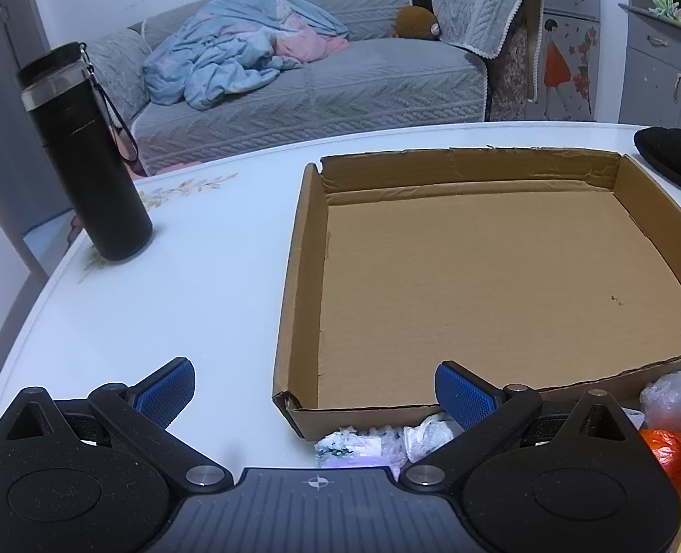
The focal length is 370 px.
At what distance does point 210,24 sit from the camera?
102.8 cm

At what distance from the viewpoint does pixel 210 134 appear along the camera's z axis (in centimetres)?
98.5

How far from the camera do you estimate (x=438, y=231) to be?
28.6 cm

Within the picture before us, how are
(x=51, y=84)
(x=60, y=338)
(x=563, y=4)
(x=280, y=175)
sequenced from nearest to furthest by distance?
(x=51, y=84)
(x=60, y=338)
(x=280, y=175)
(x=563, y=4)

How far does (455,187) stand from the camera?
317 millimetres

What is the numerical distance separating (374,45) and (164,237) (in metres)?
1.182

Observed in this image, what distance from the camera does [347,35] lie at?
4.115ft

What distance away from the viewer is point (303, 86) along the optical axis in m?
0.972

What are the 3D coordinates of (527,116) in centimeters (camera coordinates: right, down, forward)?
(67.8, -57.0, 112.6)

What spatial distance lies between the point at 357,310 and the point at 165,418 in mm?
152

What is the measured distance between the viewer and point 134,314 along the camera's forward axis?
0.263 meters

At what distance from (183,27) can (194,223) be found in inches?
46.84

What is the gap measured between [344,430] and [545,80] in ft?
4.932

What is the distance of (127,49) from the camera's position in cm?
98.7

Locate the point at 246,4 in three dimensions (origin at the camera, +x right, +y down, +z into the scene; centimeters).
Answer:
(-33.4, -102.2, 109.2)

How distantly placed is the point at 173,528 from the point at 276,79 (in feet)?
3.842

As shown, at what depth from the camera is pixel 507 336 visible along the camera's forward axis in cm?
20.8

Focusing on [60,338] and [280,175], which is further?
[280,175]

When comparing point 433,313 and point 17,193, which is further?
point 17,193

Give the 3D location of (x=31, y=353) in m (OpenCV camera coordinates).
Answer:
(-0.271, 0.069, 0.240)

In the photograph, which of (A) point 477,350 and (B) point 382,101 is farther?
(B) point 382,101

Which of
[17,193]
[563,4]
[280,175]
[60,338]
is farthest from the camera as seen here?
[17,193]

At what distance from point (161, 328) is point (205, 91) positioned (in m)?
0.934
